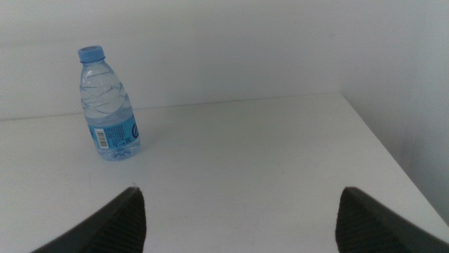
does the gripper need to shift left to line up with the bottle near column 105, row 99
Yes
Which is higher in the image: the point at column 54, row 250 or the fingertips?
The fingertips
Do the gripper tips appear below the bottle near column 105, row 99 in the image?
Yes
